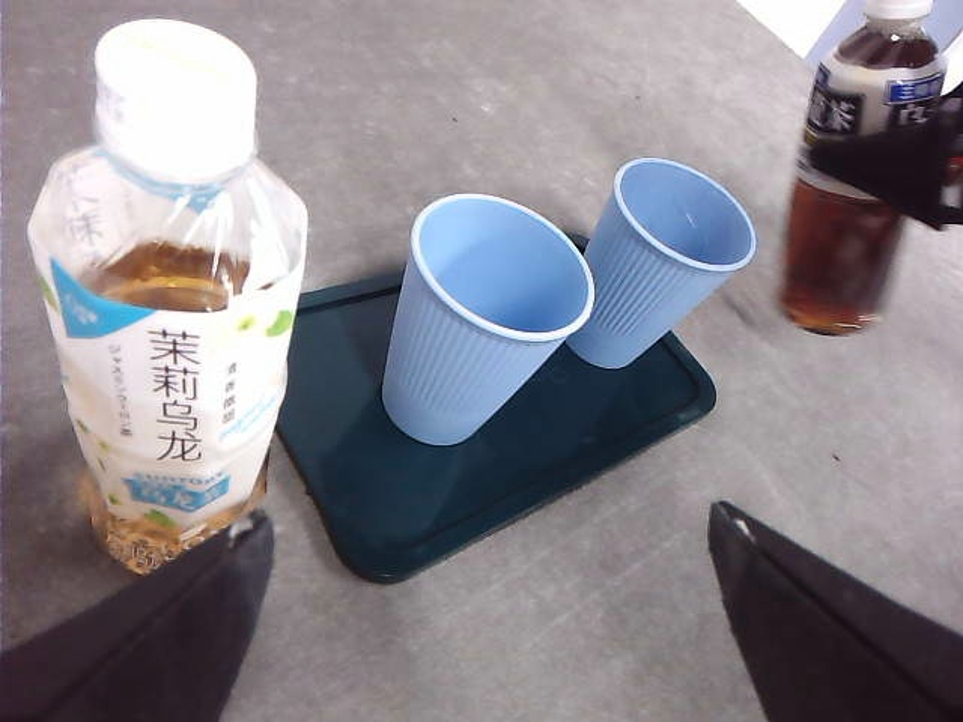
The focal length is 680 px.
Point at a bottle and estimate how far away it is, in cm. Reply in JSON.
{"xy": [166, 233], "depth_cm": 15.0}
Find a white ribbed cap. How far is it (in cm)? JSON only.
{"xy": [175, 83], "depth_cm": 13.4}
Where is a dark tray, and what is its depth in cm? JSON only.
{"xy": [402, 503], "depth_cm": 32.8}
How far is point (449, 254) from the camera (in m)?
0.327
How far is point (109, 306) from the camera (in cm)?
15.0
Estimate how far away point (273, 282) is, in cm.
16.6
